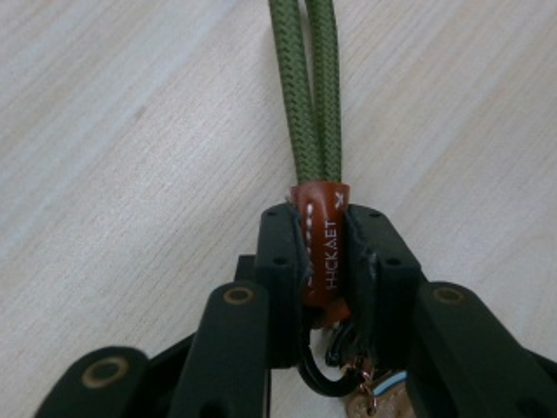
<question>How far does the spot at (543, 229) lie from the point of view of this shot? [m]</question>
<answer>0.122 meters</answer>
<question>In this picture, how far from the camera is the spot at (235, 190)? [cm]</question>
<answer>11.4 centimeters</answer>
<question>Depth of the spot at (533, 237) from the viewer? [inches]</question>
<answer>4.8 inches</answer>
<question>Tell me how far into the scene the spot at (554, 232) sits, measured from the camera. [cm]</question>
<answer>12.2 centimeters</answer>
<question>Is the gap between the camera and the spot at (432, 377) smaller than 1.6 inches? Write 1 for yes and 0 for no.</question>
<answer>0</answer>
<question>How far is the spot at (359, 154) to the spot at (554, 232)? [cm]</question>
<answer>7.1 centimeters</answer>
